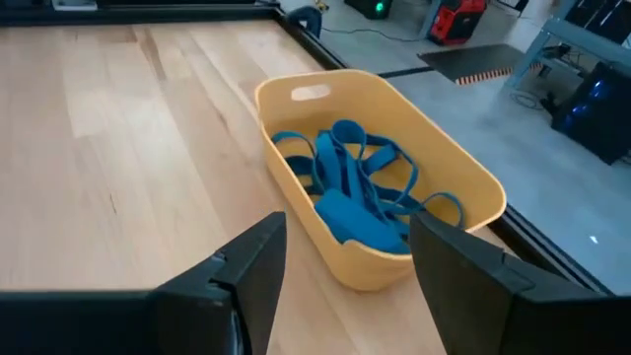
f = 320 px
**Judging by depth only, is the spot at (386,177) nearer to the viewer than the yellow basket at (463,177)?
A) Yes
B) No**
B)

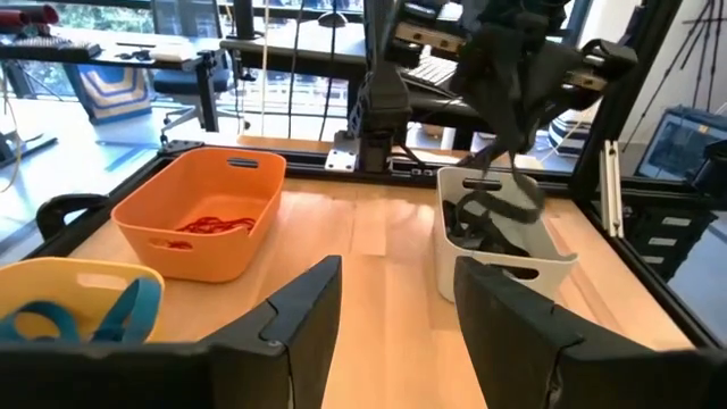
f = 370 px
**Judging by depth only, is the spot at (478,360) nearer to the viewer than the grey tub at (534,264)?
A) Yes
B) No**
A)

